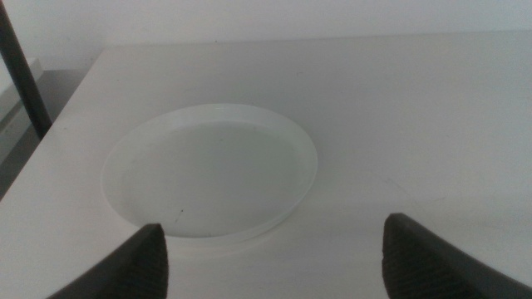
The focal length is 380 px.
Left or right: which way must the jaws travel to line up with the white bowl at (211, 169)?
left
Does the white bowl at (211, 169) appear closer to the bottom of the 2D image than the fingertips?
no
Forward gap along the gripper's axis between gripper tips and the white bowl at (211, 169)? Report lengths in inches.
around 8.6 inches
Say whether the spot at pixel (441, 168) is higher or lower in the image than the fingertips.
higher
